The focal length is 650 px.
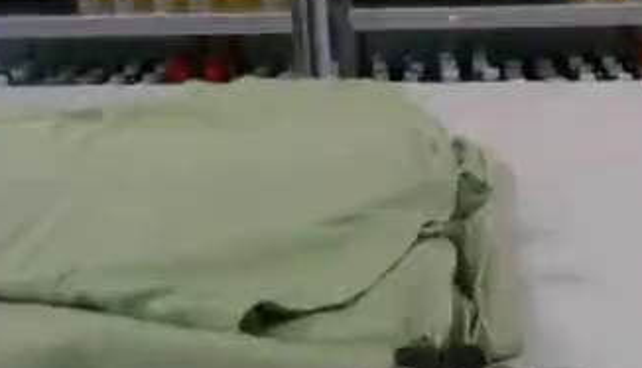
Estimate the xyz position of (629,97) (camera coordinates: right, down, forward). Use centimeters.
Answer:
(26.2, -7.5, 52.6)

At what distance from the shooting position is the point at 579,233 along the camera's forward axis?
336 millimetres

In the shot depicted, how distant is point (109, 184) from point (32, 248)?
3.11 inches

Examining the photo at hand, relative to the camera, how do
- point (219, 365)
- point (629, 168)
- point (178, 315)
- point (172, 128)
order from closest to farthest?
point (219, 365), point (178, 315), point (629, 168), point (172, 128)

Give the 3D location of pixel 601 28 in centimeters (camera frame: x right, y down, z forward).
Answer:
(63.3, -35.3, 141.0)

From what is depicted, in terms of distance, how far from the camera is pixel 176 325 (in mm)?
271

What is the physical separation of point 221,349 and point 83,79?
1.38 metres

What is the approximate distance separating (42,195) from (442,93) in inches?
12.59

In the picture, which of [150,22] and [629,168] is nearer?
[629,168]

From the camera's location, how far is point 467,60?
4.683 feet

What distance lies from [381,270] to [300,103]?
0.889 ft

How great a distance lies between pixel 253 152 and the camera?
0.44m

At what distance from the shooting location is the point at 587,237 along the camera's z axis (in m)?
0.33

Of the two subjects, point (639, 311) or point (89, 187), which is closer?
point (639, 311)

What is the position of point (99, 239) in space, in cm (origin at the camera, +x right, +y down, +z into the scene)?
(-11.0, 2.9, 35.1)

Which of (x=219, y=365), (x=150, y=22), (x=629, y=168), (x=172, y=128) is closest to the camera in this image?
(x=219, y=365)

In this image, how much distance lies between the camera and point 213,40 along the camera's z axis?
152.9 centimetres

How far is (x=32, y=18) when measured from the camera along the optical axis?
135.9 centimetres

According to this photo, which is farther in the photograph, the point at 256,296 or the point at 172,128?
the point at 172,128

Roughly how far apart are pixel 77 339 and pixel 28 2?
4.229 ft

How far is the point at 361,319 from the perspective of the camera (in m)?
0.26

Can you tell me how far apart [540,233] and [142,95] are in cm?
40.8

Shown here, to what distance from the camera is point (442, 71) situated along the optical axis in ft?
4.32
